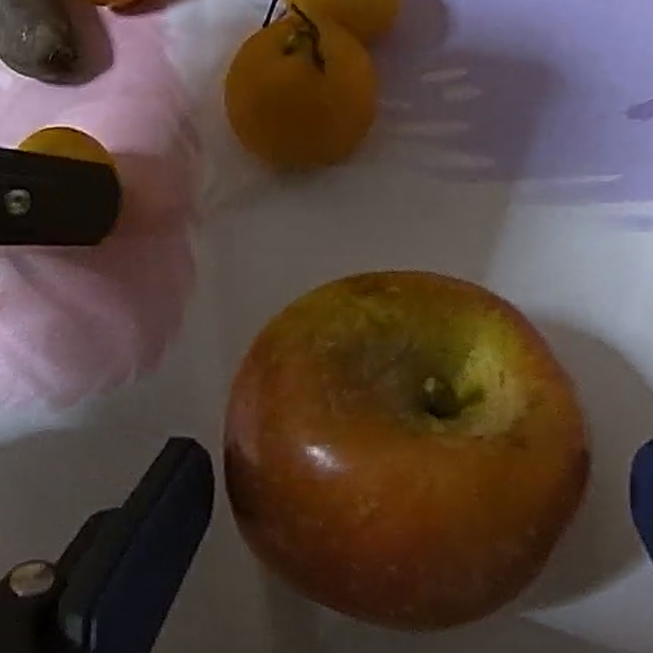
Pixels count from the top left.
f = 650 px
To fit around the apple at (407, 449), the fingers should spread 0.060 meters.
